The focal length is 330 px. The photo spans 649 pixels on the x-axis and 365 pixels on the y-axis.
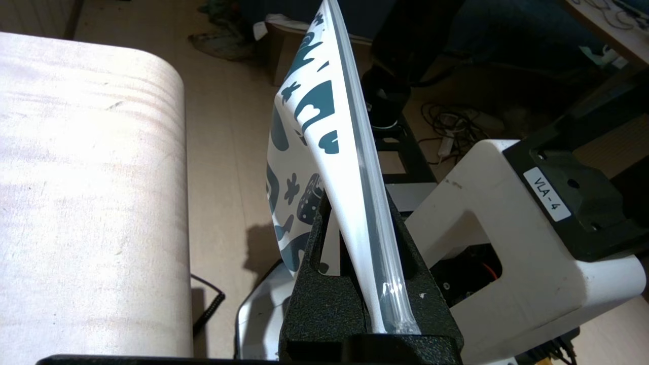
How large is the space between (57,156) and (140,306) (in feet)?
0.340

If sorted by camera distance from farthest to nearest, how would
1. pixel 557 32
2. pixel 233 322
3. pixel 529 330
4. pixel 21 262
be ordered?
pixel 557 32 > pixel 233 322 > pixel 529 330 > pixel 21 262

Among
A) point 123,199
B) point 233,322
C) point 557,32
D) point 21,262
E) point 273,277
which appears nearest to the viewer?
point 21,262

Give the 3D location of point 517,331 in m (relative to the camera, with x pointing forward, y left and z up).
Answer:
(0.241, -0.143, -0.105)

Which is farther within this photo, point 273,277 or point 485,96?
point 485,96

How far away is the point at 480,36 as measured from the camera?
4.547 feet

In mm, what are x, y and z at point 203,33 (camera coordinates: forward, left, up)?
(1576, 577, 753)

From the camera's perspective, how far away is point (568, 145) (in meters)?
0.235

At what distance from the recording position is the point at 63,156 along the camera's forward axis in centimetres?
19.0

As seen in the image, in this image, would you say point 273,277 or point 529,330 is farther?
point 273,277

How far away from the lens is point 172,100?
0.858ft

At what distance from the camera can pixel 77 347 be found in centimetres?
14.1

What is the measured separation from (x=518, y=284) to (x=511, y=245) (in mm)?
29

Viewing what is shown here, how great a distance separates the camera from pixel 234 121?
1.328m

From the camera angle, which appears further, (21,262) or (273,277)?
(273,277)

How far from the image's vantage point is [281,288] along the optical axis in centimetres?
72.0

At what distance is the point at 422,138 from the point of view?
1.599 m

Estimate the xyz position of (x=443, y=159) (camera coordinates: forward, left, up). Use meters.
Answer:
(1.551, -0.568, 0.141)

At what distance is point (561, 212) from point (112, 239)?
26.8 cm

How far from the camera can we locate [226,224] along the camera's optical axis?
3.474 ft

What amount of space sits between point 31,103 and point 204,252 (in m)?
0.831

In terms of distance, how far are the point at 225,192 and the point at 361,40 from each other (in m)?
0.791

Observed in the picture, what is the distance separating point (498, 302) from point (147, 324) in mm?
244
